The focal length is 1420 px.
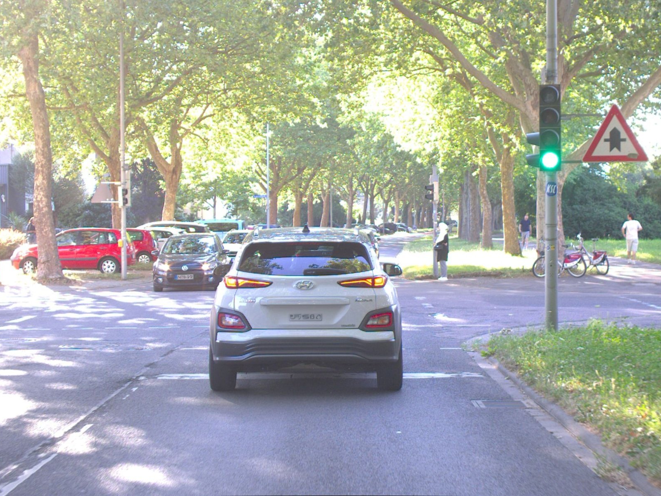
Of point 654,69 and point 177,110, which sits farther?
point 177,110

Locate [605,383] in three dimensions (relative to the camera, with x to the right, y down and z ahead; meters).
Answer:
(2.45, 1.21, 12.67)

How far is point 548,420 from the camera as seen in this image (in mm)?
11560

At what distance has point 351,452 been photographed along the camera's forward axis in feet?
31.8

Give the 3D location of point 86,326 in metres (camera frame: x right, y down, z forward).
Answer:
(-3.90, 1.25, 22.63)

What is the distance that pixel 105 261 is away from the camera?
149ft

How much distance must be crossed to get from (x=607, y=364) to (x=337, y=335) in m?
3.01

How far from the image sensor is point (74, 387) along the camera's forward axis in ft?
46.4

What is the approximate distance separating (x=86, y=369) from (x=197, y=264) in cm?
1967

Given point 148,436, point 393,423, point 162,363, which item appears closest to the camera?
point 148,436

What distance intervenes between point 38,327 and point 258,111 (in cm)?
3512

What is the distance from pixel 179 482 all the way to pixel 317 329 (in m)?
3.99

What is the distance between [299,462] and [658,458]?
7.53ft

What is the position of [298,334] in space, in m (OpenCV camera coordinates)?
(-0.28, 0.75, 12.42)

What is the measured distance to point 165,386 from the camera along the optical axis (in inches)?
548

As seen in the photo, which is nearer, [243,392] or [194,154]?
[243,392]

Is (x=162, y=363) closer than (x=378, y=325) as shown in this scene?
No

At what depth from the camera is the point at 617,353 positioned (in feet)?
47.9

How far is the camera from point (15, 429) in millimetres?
10814

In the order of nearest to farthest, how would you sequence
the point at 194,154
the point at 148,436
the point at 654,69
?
1. the point at 148,436
2. the point at 654,69
3. the point at 194,154

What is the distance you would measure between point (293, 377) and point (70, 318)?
41.0 feet

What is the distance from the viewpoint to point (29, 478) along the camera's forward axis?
874 cm

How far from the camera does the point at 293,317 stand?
1240 centimetres
